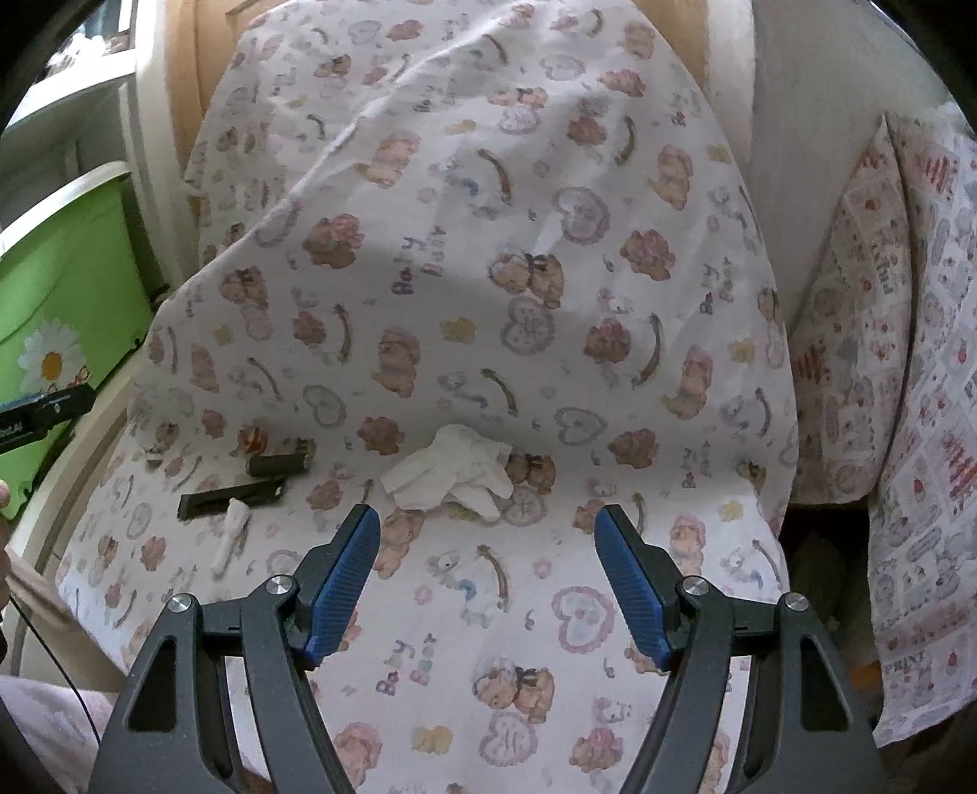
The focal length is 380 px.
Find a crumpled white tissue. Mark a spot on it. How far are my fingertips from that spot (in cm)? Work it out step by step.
Where the fingertips would meet: pixel (491, 514), depth ≈ 12.9 cm
Crumpled white tissue: pixel (455, 474), depth ≈ 21.5 cm
Forward = object depth − fingertip depth = 21.5 − 12.9 = 8.6 cm
Right of the fingertips ≈ -2.0 cm
Down from the fingertips ≈ 0.0 cm
Straight-line distance = √(forward² + right² + down²) = √(8.6² + (-2.0)² + 0.0²) = 8.8 cm
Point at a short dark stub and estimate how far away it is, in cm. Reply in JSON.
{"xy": [281, 465], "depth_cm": 23.0}
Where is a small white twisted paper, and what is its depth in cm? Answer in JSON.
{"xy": [229, 538], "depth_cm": 19.0}
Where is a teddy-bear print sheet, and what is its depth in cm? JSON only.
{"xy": [519, 275], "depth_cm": 17.3}
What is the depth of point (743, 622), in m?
0.060
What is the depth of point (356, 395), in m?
0.228
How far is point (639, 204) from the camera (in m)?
0.177
